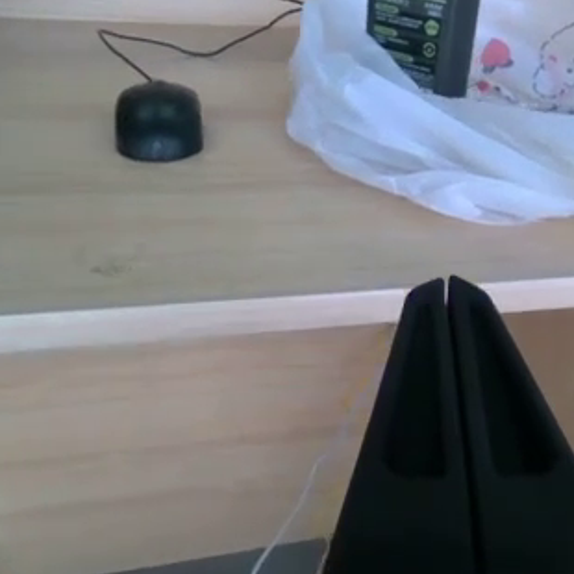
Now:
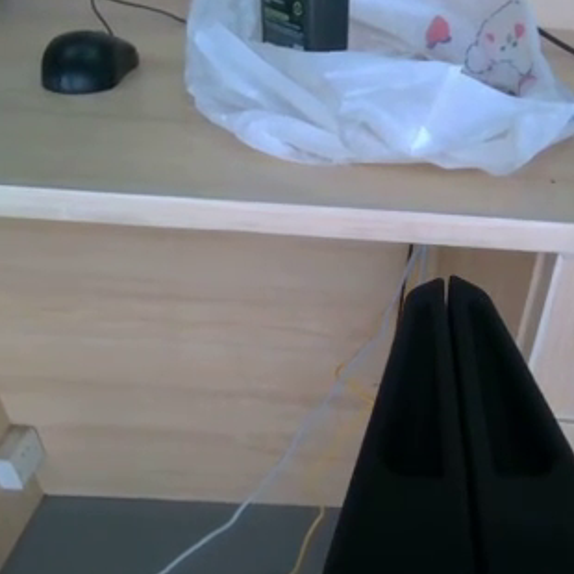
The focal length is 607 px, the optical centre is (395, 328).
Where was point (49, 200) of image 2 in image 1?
[262, 309]
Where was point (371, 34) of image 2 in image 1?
hidden
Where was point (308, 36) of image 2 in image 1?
[439, 78]
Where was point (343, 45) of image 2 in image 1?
[464, 85]
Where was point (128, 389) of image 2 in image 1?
[101, 460]
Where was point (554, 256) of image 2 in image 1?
out of view
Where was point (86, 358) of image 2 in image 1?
[49, 435]
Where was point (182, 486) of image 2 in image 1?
[163, 550]
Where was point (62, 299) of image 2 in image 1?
[19, 374]
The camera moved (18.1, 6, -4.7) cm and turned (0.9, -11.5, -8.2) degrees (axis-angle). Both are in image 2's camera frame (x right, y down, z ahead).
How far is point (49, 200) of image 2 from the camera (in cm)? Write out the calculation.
In image 1: (262, 309)
Lens distortion: small
Corrected for the turn = (262, 309) rotated by (-0.9, 11.5, 8.2) degrees = (389, 309)
Disparity in x = 389 - 49 = 340 px
Pixels from centre = 389 - 395 = -6 px
Depth = (focal length × move right - pixels from centre × move ahead) / disparity = (607 × 18.1 - (-6) × (-4.7)) / 340 = (10986.7 - 28.2) / 340 = 10958.5 / 340 = 32.2 cm
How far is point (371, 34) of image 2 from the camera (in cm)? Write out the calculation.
In image 1: hidden, so can't triangulate
Depth by eye ≈ 54.7 cm
